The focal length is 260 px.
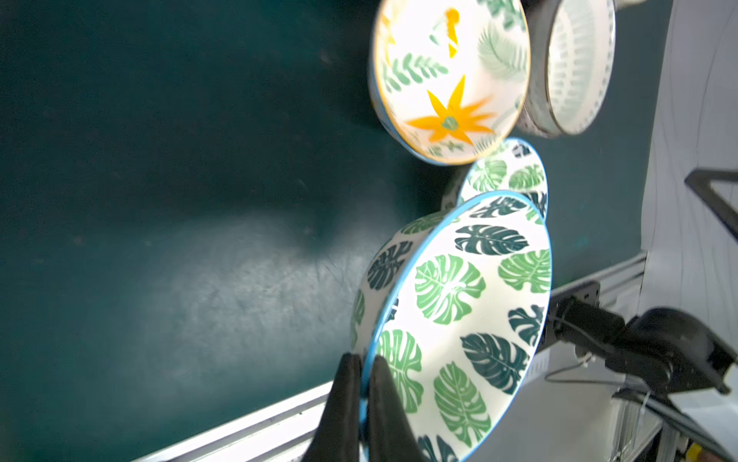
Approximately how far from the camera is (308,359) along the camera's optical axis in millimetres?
223

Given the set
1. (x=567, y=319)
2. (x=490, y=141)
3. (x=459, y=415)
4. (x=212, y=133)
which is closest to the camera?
(x=459, y=415)

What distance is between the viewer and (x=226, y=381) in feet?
0.644

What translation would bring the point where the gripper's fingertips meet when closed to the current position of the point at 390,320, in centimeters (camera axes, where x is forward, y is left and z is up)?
(5.4, -1.5, -0.2)

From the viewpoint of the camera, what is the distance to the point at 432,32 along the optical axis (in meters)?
0.197

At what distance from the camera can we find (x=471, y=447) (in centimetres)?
13.2

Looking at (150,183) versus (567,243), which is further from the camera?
(567,243)

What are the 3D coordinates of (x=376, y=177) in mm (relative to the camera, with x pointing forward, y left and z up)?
(226, -10, 38)

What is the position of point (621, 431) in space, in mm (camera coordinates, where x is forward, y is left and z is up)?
(624, -620, -470)

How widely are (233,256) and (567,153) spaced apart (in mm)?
415

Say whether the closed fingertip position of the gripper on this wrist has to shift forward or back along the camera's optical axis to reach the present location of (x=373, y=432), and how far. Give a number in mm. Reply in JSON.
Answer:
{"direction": "back", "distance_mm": 33}

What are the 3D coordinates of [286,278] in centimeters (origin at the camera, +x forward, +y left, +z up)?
(20.4, 6.3, -4.1)

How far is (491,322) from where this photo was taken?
158 mm

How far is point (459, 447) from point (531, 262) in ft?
0.317

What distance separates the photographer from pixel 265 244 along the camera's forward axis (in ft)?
0.636

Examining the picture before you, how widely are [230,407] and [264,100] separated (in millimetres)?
217

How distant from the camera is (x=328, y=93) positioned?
0.198 m

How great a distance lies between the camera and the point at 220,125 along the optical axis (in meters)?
0.170

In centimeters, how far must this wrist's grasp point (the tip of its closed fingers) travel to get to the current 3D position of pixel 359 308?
2.0

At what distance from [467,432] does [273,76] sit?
0.235m

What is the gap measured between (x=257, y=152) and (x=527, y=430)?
544 millimetres

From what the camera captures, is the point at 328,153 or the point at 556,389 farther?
the point at 556,389

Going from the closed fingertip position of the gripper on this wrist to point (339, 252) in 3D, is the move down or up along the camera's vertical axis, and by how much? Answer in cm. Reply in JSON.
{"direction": "up", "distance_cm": 2.8}

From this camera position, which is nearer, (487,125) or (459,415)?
(459,415)

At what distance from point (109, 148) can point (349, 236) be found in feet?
0.529

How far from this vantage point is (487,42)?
195 millimetres

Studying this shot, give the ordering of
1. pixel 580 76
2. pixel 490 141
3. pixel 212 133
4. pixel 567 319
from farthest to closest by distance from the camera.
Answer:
1. pixel 567 319
2. pixel 580 76
3. pixel 490 141
4. pixel 212 133
